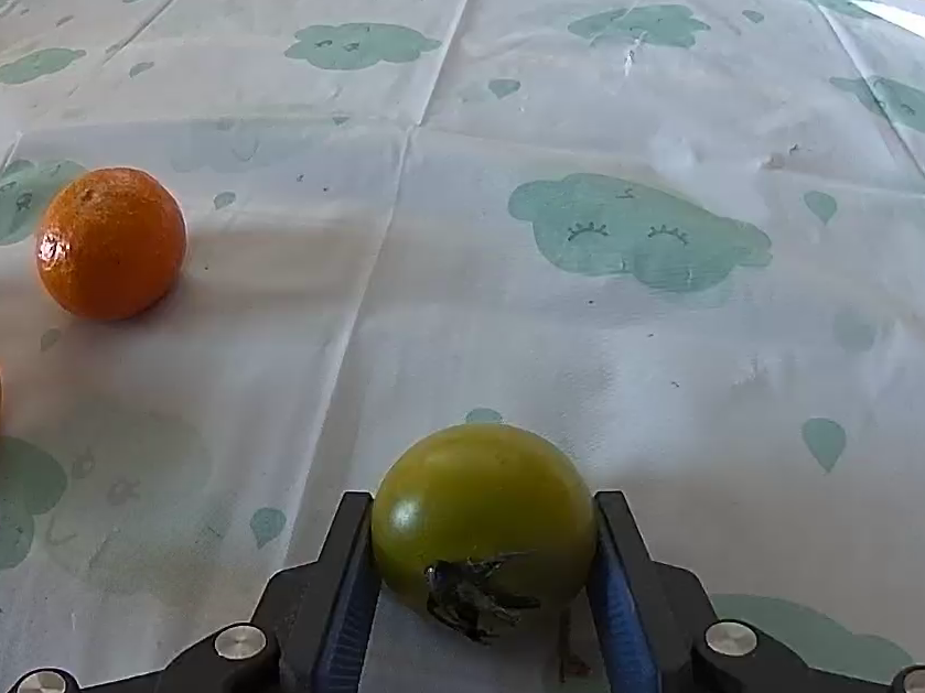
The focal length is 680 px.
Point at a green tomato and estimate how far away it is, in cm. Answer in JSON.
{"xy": [460, 490], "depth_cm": 9.8}
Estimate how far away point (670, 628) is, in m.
0.08
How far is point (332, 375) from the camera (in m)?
0.15
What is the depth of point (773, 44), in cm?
25.8
